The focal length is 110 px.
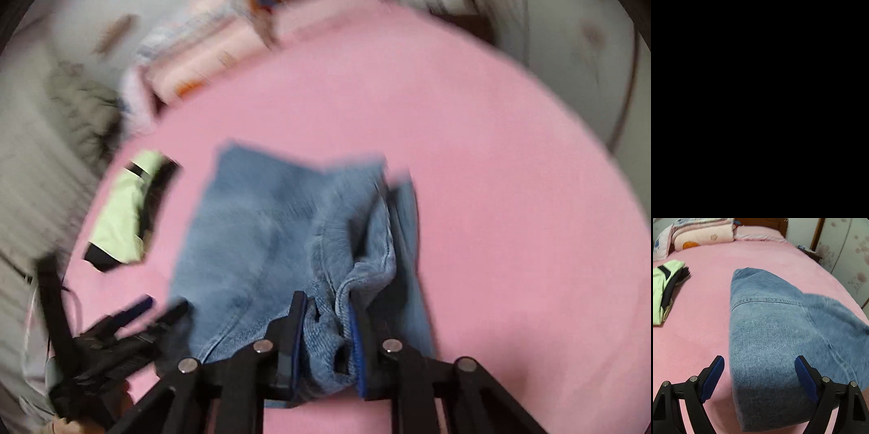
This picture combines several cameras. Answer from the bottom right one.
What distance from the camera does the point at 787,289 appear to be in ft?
0.712

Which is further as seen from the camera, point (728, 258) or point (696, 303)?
point (728, 258)

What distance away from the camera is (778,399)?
0.094 meters

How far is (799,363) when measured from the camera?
9.9 centimetres

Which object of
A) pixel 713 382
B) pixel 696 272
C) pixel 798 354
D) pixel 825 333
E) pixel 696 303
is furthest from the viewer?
pixel 696 272

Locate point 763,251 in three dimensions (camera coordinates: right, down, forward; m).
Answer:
(0.018, -0.510, 0.613)

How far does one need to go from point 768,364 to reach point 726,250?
29.82 inches

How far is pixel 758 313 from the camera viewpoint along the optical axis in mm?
158

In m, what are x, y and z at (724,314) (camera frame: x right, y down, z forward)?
(-0.077, -0.025, 0.223)

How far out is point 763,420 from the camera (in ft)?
0.273

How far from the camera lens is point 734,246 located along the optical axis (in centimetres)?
66.1

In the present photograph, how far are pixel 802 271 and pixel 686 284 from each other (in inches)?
20.67

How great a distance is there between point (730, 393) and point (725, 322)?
13.7 cm

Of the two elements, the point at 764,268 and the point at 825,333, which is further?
the point at 764,268

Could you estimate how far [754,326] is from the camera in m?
0.143

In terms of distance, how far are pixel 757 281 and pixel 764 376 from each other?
18.8 cm

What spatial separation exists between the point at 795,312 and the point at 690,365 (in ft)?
0.656

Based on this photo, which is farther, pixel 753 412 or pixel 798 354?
pixel 798 354

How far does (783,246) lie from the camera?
86.1 cm

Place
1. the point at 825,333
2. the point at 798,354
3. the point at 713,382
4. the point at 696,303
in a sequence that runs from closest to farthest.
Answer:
the point at 713,382
the point at 798,354
the point at 825,333
the point at 696,303

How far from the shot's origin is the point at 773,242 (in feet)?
3.177

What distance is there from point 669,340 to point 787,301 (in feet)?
0.813

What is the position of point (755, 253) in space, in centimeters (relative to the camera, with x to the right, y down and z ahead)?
(-3.1, -45.9, 56.8)
